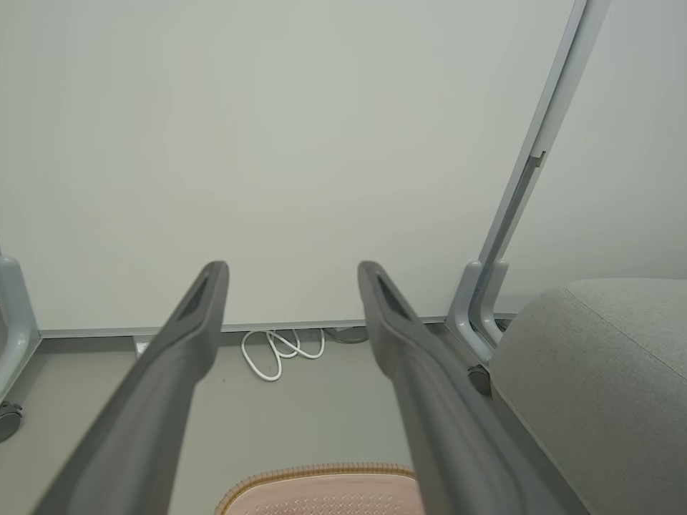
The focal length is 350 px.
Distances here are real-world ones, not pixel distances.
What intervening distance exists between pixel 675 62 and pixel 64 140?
1.14m

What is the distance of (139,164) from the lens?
524 mm

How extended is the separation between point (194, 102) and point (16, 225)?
36.0cm

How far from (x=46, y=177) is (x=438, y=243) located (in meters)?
0.73

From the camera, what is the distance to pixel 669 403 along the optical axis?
42.3 centimetres

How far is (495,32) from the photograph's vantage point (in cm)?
59.4

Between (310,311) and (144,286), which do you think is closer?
(144,286)

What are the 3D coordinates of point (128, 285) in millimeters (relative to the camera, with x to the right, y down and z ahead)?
(-402, 53, 618)

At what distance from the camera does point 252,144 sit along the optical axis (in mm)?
563

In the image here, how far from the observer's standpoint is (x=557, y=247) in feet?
2.98

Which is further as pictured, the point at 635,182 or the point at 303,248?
the point at 635,182

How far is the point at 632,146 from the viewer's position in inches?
31.84

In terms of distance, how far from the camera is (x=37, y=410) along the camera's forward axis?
0.55m

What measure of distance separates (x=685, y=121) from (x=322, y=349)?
96.7 centimetres

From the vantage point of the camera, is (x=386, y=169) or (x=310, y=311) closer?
(x=386, y=169)

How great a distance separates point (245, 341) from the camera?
80.4 centimetres

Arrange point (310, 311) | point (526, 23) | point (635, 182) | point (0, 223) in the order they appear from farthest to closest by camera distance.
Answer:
point (635, 182) > point (310, 311) > point (526, 23) > point (0, 223)

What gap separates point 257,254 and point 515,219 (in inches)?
22.51

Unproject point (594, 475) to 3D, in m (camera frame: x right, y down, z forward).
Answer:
(0.326, 0.284, 0.484)

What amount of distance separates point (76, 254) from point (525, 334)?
2.560 feet

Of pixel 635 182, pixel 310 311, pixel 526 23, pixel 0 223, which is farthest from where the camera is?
pixel 635 182

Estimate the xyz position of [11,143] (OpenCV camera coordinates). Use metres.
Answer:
(-0.492, -0.169, 0.452)

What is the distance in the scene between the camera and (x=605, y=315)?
530 millimetres
